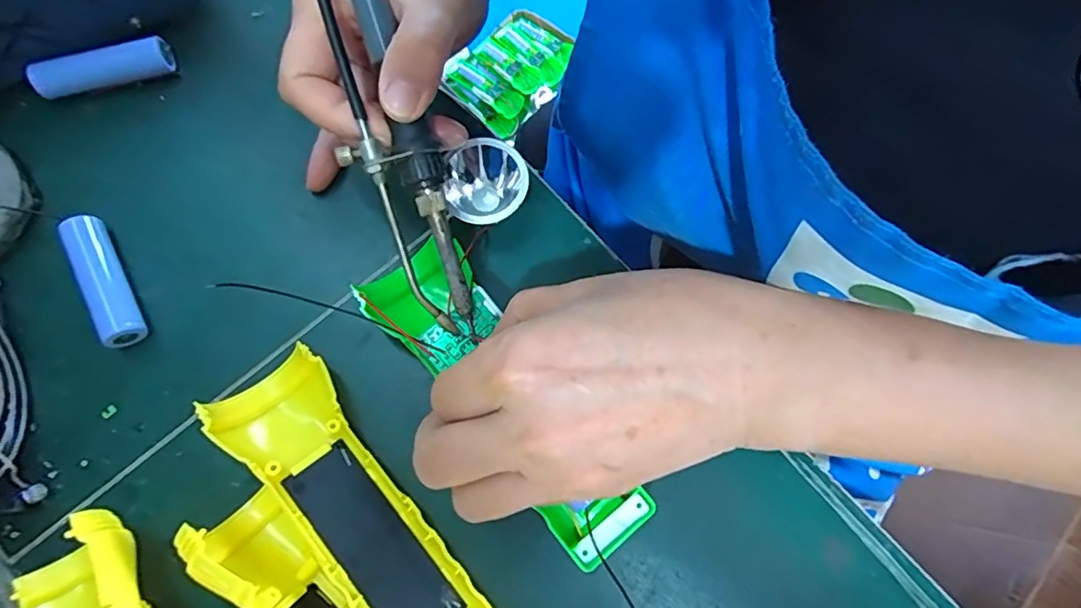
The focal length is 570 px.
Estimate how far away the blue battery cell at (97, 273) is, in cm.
27.2
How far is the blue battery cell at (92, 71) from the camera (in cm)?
30.1
